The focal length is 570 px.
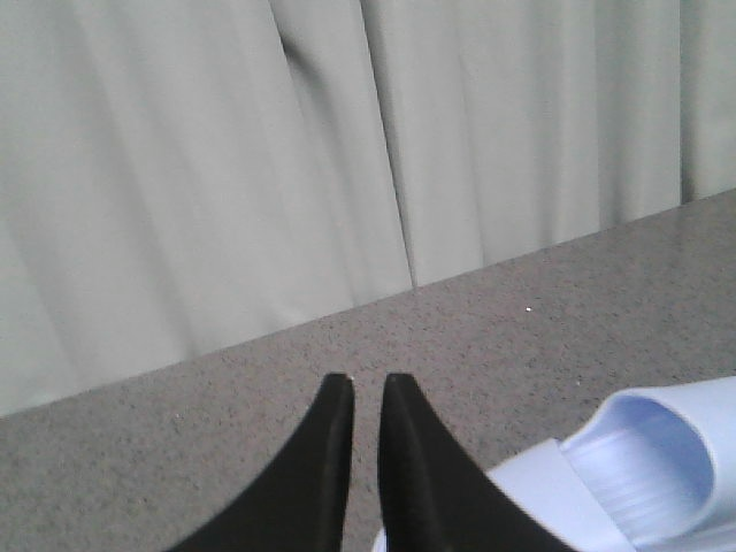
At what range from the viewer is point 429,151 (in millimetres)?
599

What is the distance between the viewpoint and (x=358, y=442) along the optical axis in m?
0.448

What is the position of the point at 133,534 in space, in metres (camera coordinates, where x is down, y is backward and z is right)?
(0.195, -0.398, -0.163)

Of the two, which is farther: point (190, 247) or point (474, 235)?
point (474, 235)

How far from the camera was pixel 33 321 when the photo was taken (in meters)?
0.522

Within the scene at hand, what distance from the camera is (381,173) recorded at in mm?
585

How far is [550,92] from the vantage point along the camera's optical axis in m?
0.635

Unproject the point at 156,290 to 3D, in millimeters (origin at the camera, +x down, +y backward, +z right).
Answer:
(36, -560, -208)

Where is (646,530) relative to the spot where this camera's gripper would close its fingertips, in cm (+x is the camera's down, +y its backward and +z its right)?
(10.6, -17.1, 14.0)

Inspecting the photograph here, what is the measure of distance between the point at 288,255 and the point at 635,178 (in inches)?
17.75

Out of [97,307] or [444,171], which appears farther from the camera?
[444,171]

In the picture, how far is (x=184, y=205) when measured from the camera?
0.541 metres

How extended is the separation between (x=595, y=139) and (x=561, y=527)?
0.492m

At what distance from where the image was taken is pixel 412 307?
0.620 m

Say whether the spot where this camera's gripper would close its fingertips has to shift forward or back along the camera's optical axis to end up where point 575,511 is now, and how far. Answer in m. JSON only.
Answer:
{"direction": "forward", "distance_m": 0.184}

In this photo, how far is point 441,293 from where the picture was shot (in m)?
0.638

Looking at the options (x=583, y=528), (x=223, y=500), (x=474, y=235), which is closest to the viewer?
(x=583, y=528)

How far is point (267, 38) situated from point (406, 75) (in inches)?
5.47

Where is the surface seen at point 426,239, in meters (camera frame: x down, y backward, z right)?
(-0.015, -0.640, 0.065)

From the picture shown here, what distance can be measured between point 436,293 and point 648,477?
0.330m

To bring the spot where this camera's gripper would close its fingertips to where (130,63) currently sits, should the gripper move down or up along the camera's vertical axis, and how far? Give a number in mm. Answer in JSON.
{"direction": "up", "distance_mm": 192}

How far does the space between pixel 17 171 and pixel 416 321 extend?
387 millimetres

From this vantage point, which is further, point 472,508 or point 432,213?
point 432,213

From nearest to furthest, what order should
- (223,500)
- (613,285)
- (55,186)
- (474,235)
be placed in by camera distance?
1. (223,500)
2. (55,186)
3. (613,285)
4. (474,235)

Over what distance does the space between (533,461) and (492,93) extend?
406mm

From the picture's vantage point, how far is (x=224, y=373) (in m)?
0.556

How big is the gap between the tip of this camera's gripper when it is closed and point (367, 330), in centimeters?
47.6
